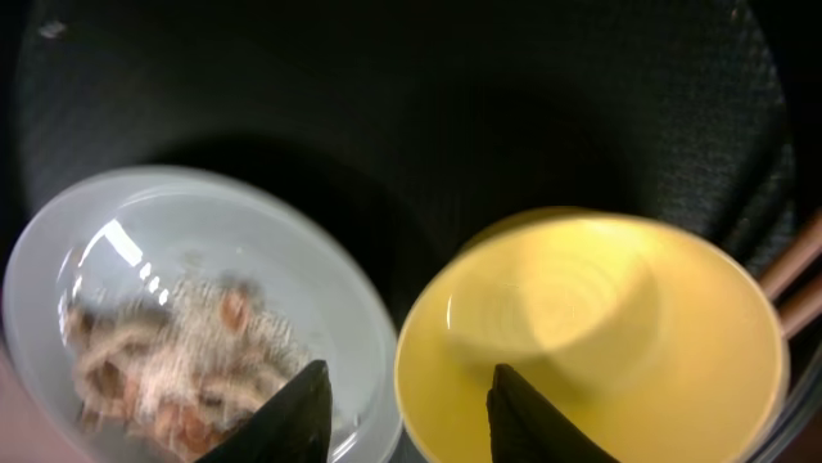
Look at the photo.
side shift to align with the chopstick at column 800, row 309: Right by 13.6 centimetres.
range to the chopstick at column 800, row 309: 14.3 centimetres.
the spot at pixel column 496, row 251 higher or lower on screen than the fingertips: Higher.
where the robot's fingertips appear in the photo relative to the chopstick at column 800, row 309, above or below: Below.
